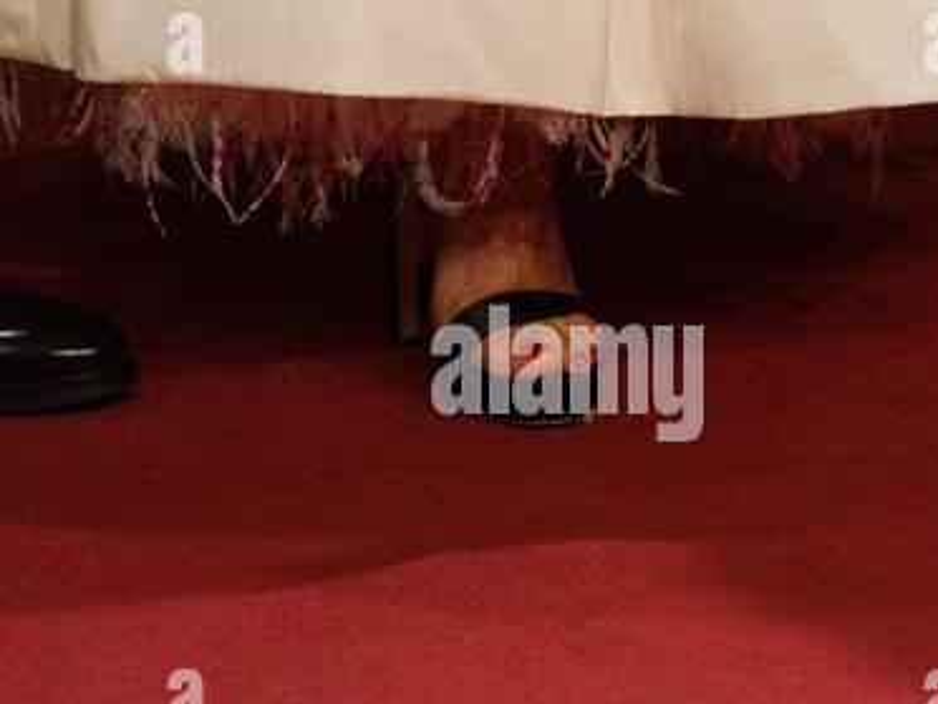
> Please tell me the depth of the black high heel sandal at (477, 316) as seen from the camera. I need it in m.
About 1.56 m.
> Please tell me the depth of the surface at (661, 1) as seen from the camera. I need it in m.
About 1.39 m.
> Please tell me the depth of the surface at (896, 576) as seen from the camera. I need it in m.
About 1.36 m.
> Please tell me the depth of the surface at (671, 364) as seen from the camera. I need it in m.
About 1.62 m.
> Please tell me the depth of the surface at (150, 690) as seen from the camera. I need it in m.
About 1.26 m.
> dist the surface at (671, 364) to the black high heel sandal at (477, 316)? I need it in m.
About 0.12 m.
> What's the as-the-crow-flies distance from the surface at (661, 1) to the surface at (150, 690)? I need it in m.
About 0.41 m.
